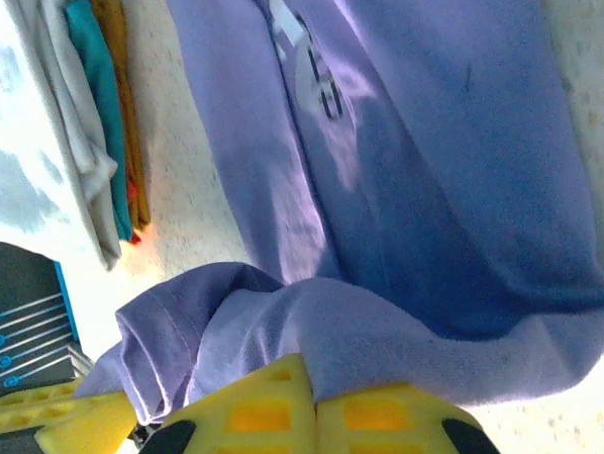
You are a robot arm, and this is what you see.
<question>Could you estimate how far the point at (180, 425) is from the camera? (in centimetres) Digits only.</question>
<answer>6.2</answer>
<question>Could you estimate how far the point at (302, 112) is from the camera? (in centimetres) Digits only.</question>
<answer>22.6</answer>
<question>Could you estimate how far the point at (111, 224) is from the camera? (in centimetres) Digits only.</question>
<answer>33.9</answer>
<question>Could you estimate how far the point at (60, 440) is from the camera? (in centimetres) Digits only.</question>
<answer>15.6</answer>
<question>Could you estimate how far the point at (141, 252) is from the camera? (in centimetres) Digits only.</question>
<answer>40.1</answer>
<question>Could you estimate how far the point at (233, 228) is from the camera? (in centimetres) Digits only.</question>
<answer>29.4</answer>
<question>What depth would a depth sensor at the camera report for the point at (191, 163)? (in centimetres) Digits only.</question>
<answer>30.8</answer>
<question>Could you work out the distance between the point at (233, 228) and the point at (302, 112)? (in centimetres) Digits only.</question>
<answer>10.7</answer>
